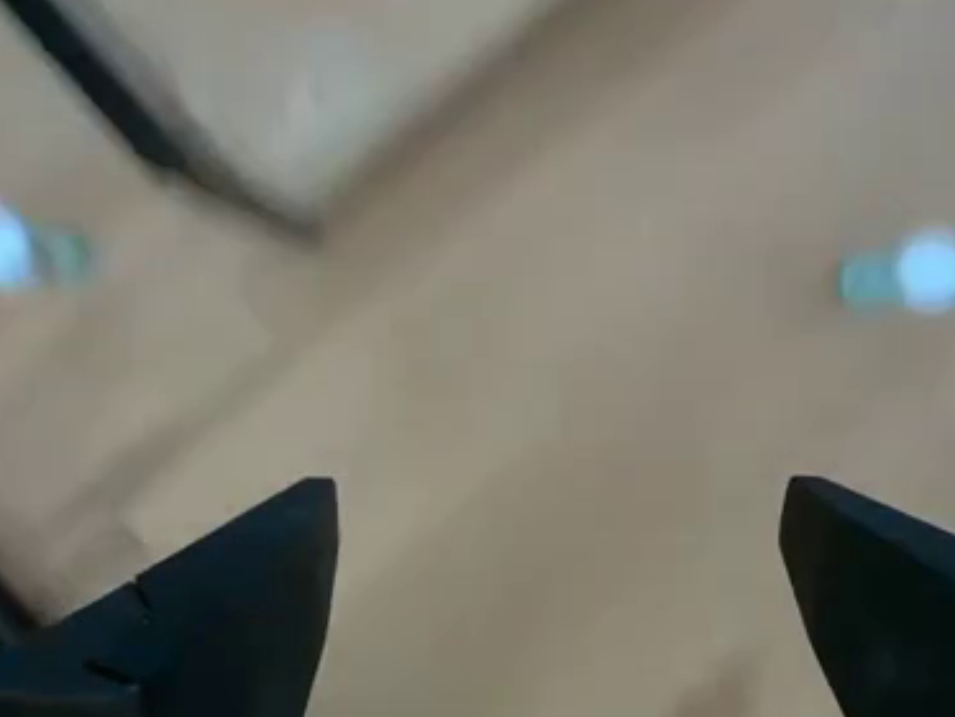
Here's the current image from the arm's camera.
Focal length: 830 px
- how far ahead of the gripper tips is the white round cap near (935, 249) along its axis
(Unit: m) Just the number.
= 0.23
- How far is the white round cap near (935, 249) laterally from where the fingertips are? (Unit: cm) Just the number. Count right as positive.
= 17
